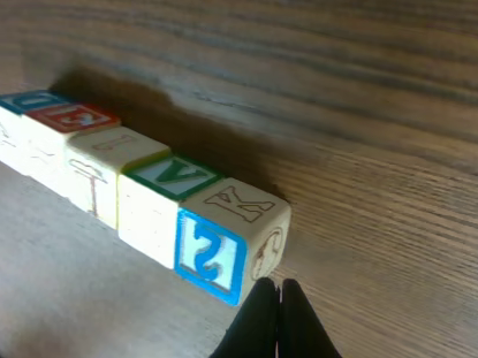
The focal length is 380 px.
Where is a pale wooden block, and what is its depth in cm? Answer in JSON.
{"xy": [108, 151], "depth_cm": 15.0}
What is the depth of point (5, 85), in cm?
22.0
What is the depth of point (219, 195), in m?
0.138
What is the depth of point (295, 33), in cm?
12.3
